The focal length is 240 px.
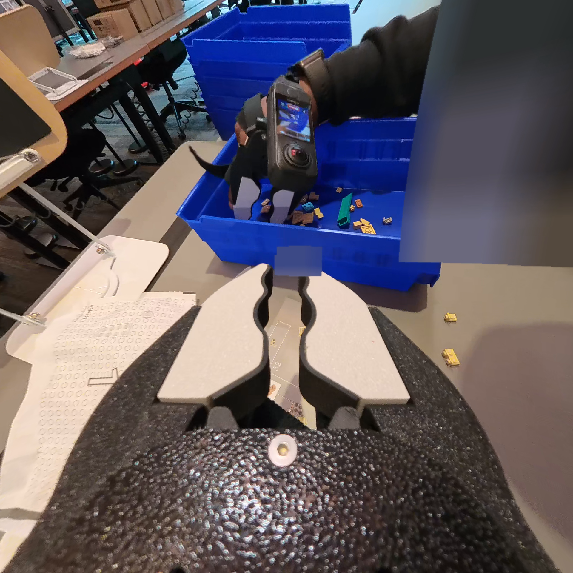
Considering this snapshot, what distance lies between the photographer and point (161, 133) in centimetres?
214.9

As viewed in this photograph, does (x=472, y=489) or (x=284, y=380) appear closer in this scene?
(x=472, y=489)

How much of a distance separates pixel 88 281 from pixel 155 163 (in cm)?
237.2

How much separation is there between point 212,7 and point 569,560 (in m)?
3.199

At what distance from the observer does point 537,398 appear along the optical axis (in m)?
0.219

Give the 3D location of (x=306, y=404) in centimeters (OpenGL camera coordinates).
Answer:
(2.0, -12.0, -24.5)

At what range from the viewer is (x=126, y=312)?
294mm

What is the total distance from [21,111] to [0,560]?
1.480 feet

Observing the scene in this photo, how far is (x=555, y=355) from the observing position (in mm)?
235

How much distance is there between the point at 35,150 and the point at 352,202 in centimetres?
42.1

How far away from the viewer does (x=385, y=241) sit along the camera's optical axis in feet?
0.720

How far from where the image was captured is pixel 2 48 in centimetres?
109.8

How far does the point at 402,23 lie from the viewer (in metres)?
0.265

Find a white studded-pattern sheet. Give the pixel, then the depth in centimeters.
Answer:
[93,356], 26.2 centimeters

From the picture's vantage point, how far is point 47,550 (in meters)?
0.040

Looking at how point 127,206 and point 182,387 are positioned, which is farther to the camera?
point 127,206

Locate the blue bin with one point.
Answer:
[310, 240]

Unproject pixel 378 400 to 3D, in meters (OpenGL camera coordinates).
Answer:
(0.024, -0.030, -0.062)

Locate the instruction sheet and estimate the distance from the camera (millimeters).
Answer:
(285,366), 269 millimeters

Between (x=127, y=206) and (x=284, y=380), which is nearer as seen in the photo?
(x=284, y=380)
